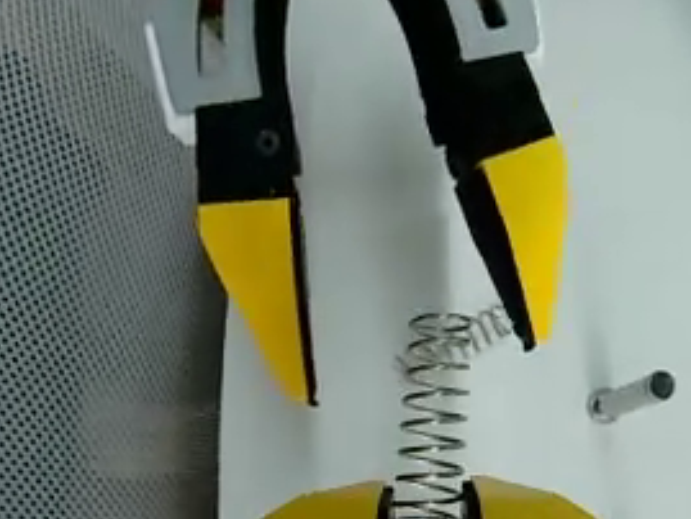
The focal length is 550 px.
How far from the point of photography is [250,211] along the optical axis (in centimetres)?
11.9

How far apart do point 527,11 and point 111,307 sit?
0.684 ft

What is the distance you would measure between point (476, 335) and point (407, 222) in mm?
64

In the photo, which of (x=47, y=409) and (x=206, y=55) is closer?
(x=206, y=55)

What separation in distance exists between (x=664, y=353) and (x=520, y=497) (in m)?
0.17

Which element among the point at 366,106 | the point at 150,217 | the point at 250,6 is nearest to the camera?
the point at 250,6

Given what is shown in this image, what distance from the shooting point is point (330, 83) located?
298mm

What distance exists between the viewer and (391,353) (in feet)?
0.78

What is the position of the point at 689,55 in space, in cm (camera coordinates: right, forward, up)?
(23.3, 30.1, 14.1)

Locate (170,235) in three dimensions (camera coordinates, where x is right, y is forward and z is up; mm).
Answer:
(-89, 268, 12)

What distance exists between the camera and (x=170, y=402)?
24.7 cm

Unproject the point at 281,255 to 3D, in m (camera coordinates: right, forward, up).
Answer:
(-0.014, 0.118, 0.001)

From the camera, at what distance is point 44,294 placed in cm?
20.3

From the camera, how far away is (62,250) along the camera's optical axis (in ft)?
0.69

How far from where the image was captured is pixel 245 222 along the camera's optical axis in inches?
4.67

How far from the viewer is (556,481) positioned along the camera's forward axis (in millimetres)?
208

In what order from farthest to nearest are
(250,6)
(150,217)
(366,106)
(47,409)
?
(366,106) → (150,217) → (47,409) → (250,6)

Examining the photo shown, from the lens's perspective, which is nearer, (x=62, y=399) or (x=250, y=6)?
(x=250, y=6)

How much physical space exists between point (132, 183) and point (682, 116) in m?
0.31

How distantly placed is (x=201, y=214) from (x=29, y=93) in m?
0.13

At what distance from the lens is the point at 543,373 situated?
228mm

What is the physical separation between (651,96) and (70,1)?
0.32m

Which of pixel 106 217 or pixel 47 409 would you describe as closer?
pixel 47 409
